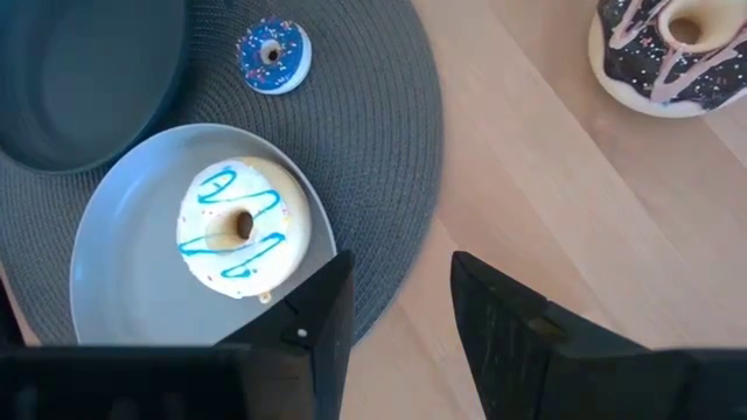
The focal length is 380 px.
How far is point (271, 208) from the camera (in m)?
0.22
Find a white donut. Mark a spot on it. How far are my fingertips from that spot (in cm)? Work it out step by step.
Where the fingertips would meet: at (409, 275), depth ≈ 10.9 cm
White donut: at (239, 263), depth ≈ 21.8 cm
Forward = object depth − fingertip depth = 21.8 − 10.9 = 10.9 cm
Right of the fingertips ≈ -8.7 cm
Down from the fingertips ≈ 1.2 cm
Straight-line distance = √(forward² + right² + down²) = √(10.9² + (-8.7)² + 1.2²) = 14.0 cm
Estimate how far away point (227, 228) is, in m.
0.23
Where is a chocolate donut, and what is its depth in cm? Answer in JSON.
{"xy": [675, 77], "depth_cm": 17.4}
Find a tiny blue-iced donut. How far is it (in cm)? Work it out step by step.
Location: (273, 47)
Edges: (238, 56), (311, 56)
Apparent size = 311 − 238 = 73 px
Actual size ≈ 4.8 cm
Distance from the camera = focal length × actual size ÷ apparent size = 380 × 4.8 ÷ 73 = 25.0 cm
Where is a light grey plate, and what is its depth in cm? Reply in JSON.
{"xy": [141, 303], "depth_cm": 27.3}
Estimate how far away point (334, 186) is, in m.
0.24
